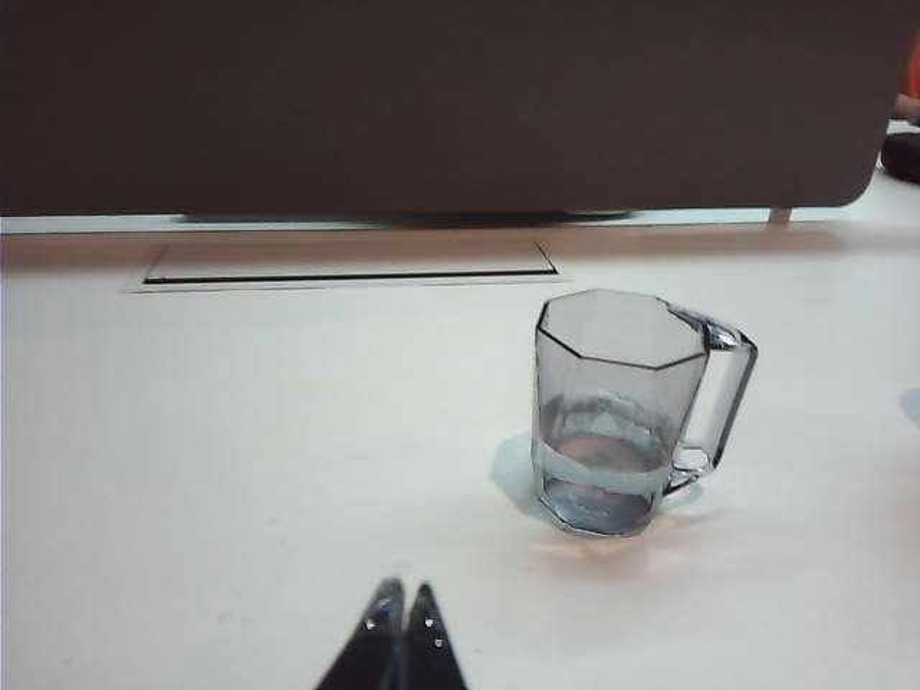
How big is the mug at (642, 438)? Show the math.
True span ≈ 11.9 cm
Edges: (639, 530), (648, 295)
Apparent span = √((648 − 639)² + (530 − 295)²) = 235 px
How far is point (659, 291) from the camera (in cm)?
61.2
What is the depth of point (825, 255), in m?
0.715
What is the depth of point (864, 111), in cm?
73.1
